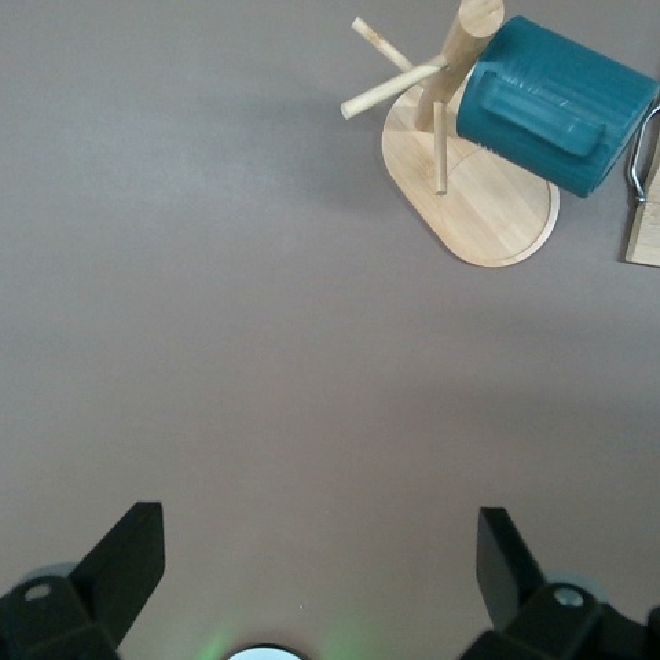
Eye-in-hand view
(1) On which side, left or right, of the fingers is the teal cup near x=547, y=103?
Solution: right
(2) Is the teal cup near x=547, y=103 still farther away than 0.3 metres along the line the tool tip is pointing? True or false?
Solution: False.
